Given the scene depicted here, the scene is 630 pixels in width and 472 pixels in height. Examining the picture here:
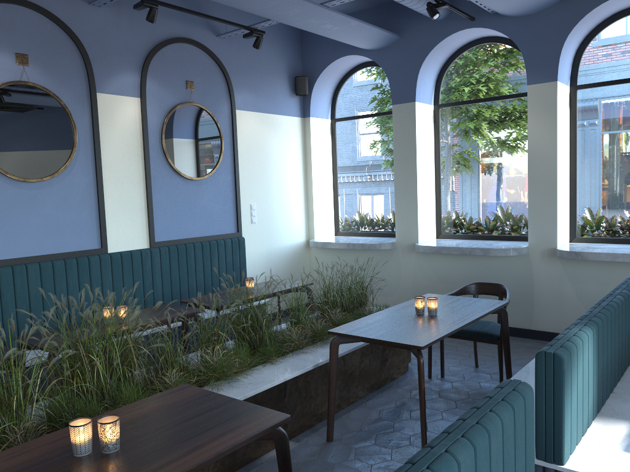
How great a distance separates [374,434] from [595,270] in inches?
122

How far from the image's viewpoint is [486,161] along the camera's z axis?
650 cm

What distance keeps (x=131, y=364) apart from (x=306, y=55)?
533cm

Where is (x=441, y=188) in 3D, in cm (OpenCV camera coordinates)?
(160, -60, 690)

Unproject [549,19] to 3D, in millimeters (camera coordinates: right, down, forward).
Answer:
(2349, -2170, 5474)

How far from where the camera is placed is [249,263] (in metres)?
6.79

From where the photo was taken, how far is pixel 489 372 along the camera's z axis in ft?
16.0

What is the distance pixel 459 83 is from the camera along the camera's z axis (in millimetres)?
6629

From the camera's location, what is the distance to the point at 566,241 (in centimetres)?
591

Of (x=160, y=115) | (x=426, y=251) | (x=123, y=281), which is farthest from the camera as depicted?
(x=426, y=251)

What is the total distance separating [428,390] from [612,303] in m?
1.75

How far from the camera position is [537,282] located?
19.0 ft

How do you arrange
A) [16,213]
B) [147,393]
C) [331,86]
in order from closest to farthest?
[147,393] < [16,213] < [331,86]

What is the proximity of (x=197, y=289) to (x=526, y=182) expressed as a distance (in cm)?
391

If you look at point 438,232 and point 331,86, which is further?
point 331,86

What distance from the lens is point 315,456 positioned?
345 centimetres

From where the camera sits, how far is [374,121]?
7.42 metres

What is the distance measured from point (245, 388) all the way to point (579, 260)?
3818 millimetres

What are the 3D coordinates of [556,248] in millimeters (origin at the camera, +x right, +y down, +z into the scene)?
(2440, 127, 5514)

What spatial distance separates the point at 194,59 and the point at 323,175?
2487 mm

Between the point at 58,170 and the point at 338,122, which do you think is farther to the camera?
the point at 338,122

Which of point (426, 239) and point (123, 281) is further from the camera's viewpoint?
point (426, 239)

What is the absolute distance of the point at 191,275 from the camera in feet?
19.6
